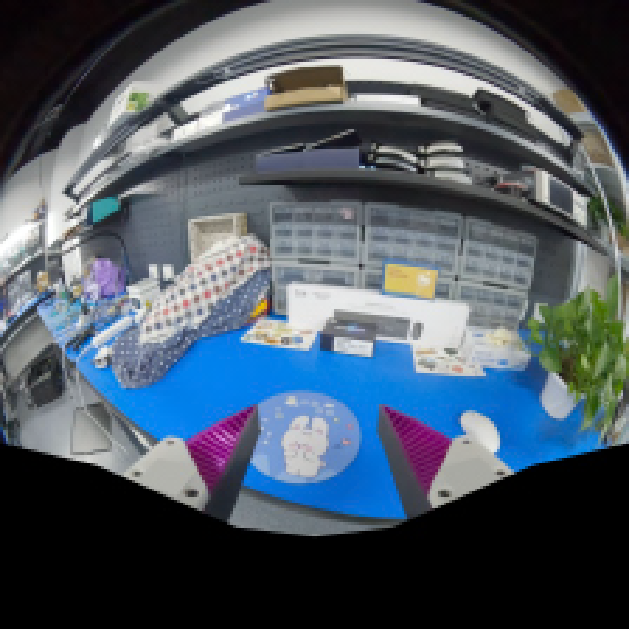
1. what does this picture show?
a fisheye view of a gripper with purple-lined fingers over a blue desk that has a round bunny mat, a mouse, boxes, patterned fabric and a potted plant on it.
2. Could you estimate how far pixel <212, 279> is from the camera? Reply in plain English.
68.9 centimetres or so.
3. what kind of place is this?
a workshop or office workspace
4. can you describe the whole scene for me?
two gripper fingers reach over a bright blue desktop with a round bunny mat, a white mouse and a leafy plant in a white pot. towards the back there are boxes, cards, clear storage drawers and a heap of checked and dotted fabric. above that, dark shelves on a pegboard wall hold boxes and other gear.
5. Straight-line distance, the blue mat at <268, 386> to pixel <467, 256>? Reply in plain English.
~62.6 centimetres
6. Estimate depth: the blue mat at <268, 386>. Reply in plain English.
About 51.8 centimetres.
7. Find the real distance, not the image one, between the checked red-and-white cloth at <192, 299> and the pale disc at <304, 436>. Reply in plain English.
Roughly 50.0 centimetres in a straight line.
